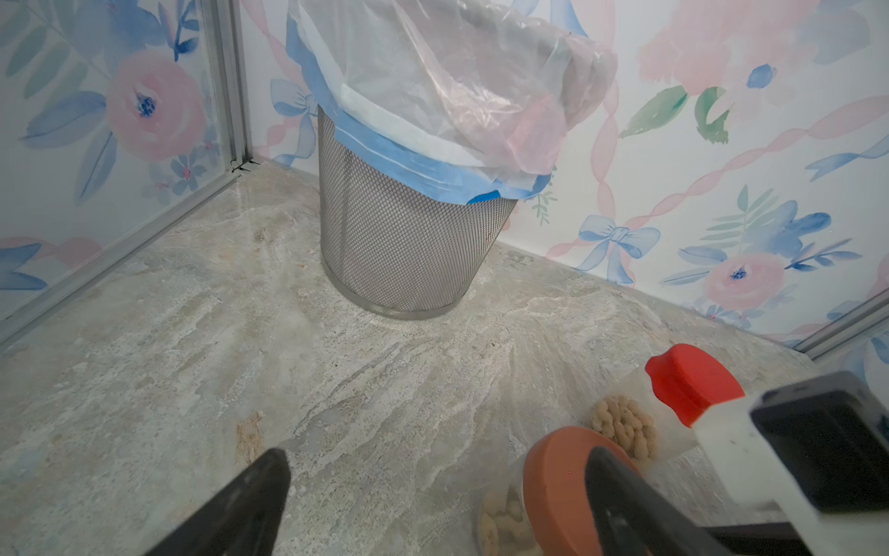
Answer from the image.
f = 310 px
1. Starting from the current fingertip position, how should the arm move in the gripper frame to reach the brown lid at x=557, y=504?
Looks like 6.8 cm to the right, 9.7 cm down and 4.2 cm forward.
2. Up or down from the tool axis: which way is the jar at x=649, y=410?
For pointing at the jar at x=649, y=410, the required vertical shift in the gripper frame is down.
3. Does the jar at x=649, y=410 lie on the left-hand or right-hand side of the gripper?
Right, I think.
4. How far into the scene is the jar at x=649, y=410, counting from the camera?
Depth: 28.4 cm.
